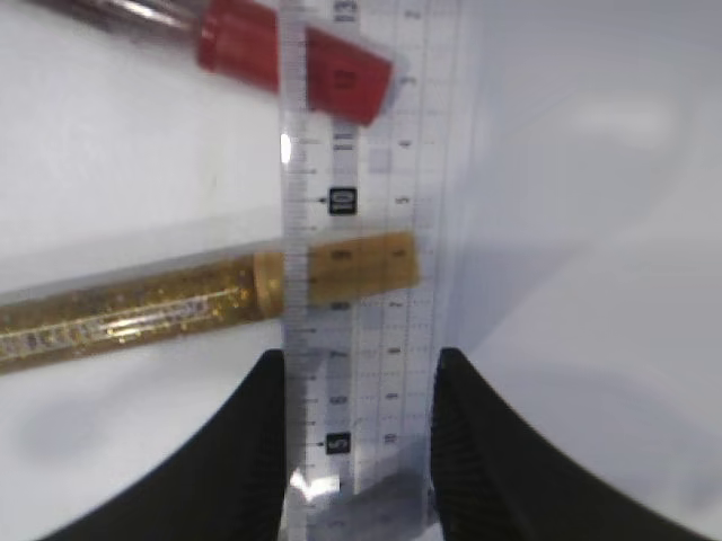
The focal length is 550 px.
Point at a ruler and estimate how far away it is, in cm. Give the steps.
Pixel: (359, 360)
Opposite edges: (285, 270), (439, 270)
Size in the image = 439 - 285 = 154 px
Physical size: about 3.4 cm
Distance from the camera = focal length * physical size / size in the image = 550 * 3.4 / 154 = 12.1 cm
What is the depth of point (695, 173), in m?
0.123
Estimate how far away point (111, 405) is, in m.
0.131
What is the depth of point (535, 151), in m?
0.119
